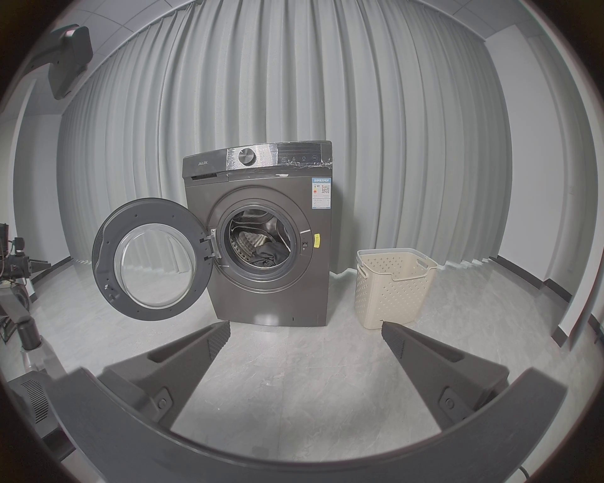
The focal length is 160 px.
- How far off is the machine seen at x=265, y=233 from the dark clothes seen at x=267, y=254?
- They're about 0.186 meters apart.
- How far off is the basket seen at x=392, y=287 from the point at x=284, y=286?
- They're about 0.476 meters apart.
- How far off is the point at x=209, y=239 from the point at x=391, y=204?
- They're about 1.171 meters apart.
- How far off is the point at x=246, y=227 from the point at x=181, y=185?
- They're about 0.710 meters apart.
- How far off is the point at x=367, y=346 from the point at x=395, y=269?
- They're about 0.472 meters apart.
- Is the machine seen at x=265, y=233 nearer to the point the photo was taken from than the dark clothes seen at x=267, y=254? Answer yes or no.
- No
